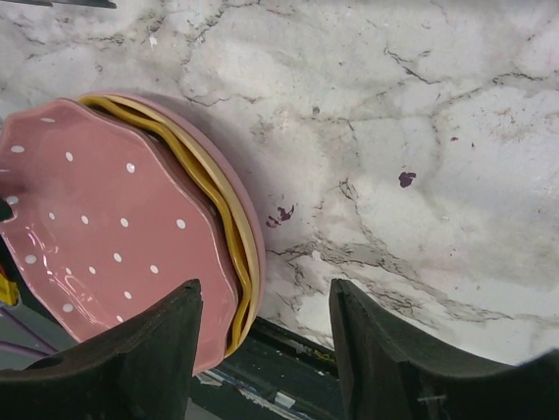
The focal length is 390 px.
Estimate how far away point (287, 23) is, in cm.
19.4
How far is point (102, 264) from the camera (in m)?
0.27
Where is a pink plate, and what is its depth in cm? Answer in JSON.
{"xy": [110, 228], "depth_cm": 24.9}
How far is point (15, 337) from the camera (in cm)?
51.2
